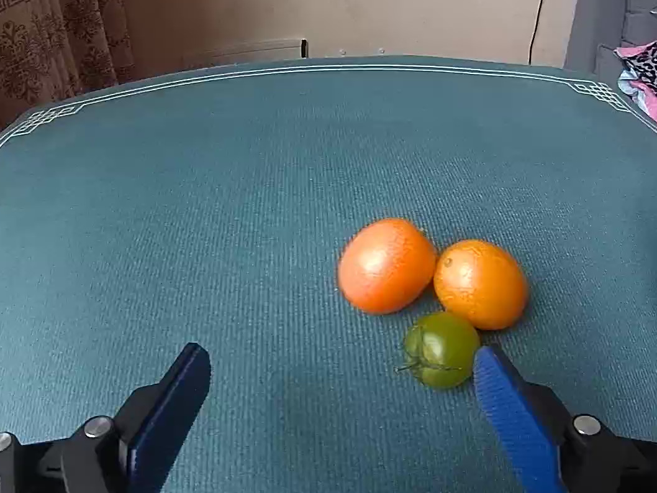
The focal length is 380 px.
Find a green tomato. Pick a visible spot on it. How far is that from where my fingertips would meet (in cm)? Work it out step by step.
Where the fingertips would meet: at (338, 347), depth ≈ 13.1 cm
Green tomato: at (441, 342), depth ≈ 12.9 cm
Forward = object depth - fingertip depth = 12.9 - 13.1 = -0.2 cm
Right of the fingertips ≈ 3.7 cm
Down from the fingertips ≈ -0.1 cm
Straight-line distance = √(forward² + right² + down²) = √((-0.2)² + 3.7² + (-0.1)²) = 3.7 cm
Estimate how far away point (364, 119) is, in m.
0.279
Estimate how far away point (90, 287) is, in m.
0.166
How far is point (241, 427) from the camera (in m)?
0.131
